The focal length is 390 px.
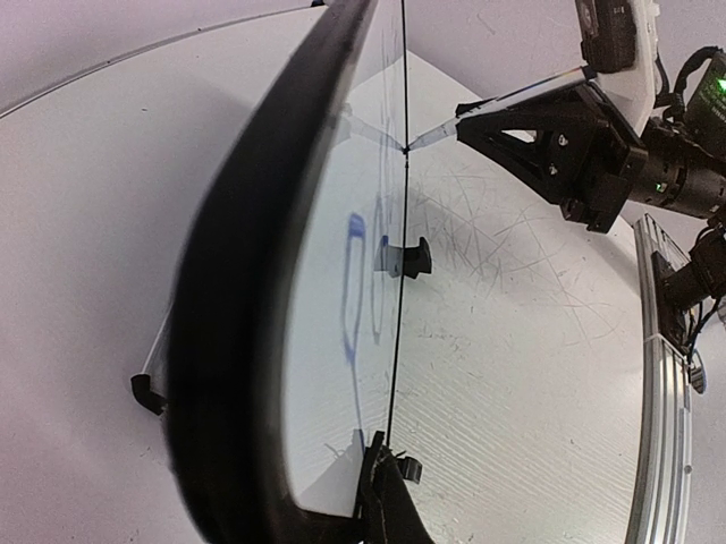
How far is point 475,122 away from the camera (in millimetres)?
217

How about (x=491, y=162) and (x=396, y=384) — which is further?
(x=491, y=162)

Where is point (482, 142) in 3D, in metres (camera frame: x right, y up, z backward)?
(0.080, 0.076, -0.222)

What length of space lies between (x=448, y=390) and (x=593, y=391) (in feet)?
0.59

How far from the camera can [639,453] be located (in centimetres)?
29.1

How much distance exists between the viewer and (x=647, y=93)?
158 mm

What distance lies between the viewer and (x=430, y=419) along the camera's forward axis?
0.24 meters

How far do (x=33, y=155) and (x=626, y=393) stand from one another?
0.61 metres

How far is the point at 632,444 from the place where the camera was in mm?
295

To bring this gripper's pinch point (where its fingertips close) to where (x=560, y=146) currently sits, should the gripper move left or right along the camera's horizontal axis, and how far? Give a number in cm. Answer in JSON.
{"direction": "right", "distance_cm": 12.4}

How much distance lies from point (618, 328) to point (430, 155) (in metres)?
0.31

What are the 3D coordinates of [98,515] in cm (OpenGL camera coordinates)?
(-13.3, -13.1, -14.1)

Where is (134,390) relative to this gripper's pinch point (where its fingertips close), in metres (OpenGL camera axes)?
(-0.122, -0.018, -0.090)

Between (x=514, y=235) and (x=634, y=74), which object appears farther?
(x=514, y=235)

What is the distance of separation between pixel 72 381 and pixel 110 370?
0.03 metres

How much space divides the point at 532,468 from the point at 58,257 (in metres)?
0.37

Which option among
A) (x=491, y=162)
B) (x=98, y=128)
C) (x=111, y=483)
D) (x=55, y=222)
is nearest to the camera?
(x=111, y=483)

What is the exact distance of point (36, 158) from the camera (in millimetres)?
234

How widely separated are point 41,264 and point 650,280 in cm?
71.8

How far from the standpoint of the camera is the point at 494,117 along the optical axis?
21.0cm

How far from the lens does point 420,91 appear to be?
1.664ft

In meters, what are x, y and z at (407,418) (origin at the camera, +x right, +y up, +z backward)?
(0.036, -0.101, -0.238)

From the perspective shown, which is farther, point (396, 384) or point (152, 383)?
point (396, 384)

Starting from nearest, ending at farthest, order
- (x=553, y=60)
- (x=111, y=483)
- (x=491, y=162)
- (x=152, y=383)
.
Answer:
(x=111, y=483) → (x=152, y=383) → (x=491, y=162) → (x=553, y=60)

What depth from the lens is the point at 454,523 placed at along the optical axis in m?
0.21

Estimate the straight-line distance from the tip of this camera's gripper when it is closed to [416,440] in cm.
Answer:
15.7

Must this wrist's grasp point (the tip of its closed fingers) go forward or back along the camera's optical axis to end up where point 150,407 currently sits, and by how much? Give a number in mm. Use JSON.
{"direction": "forward", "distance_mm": 89}
